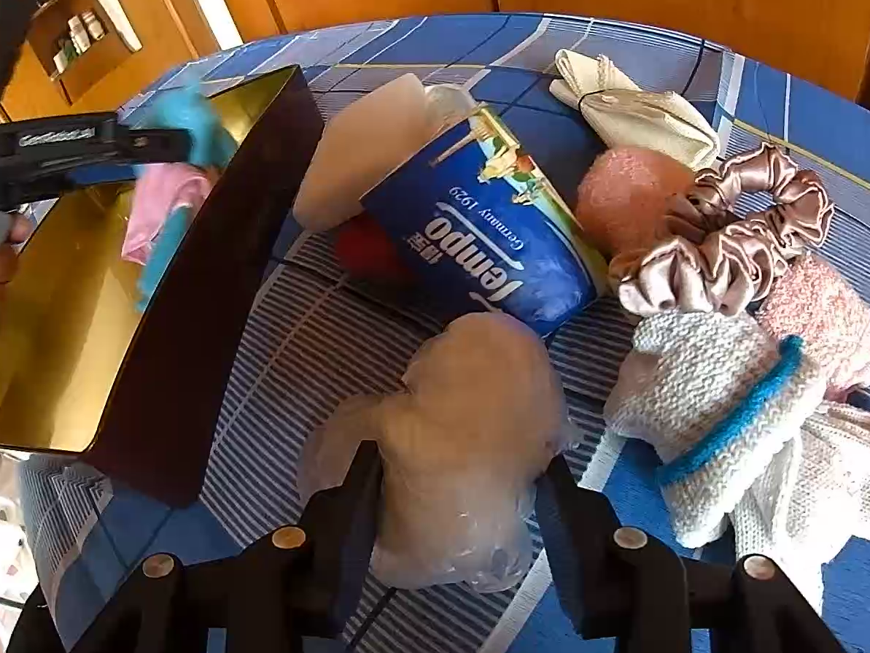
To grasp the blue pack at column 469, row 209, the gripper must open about 7.1cm.
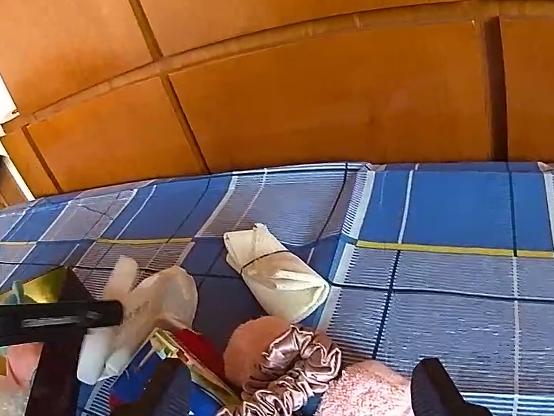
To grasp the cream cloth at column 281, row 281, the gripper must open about 4.2cm.
